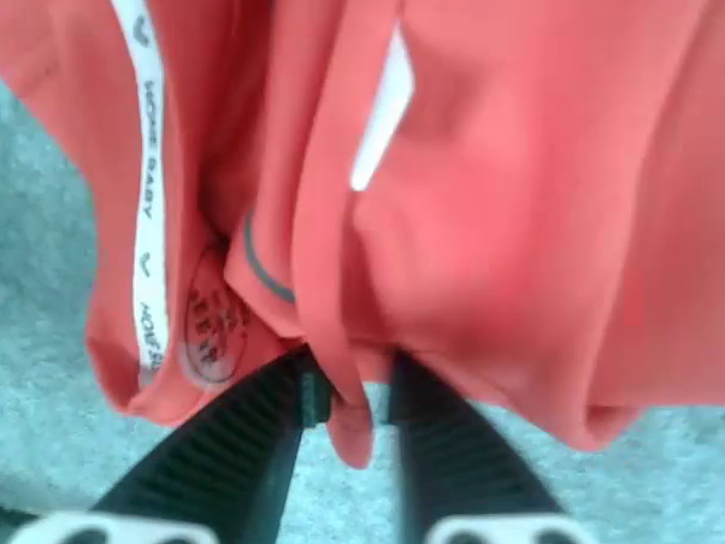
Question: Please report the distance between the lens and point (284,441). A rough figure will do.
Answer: 10 cm

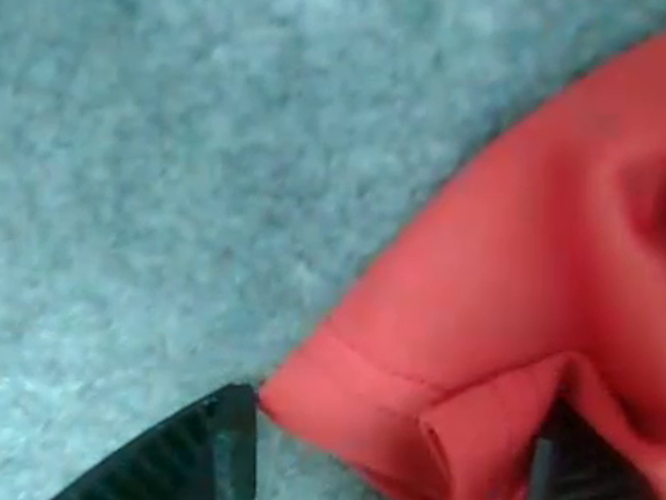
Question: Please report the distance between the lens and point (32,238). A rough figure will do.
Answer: 11 cm

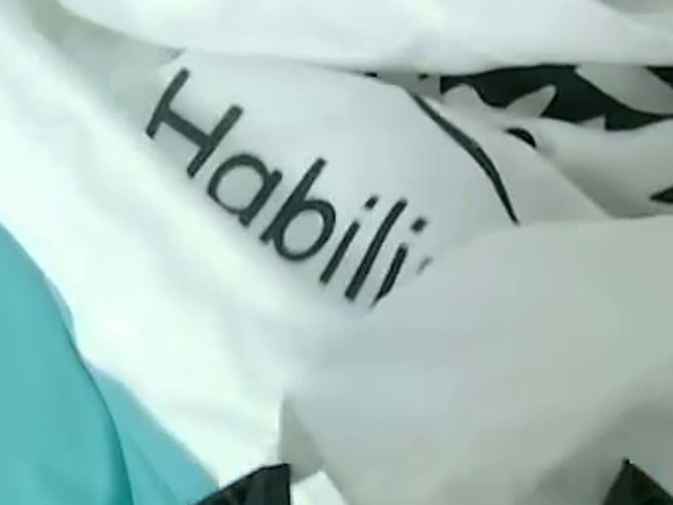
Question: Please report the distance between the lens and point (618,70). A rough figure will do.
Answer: 18 cm

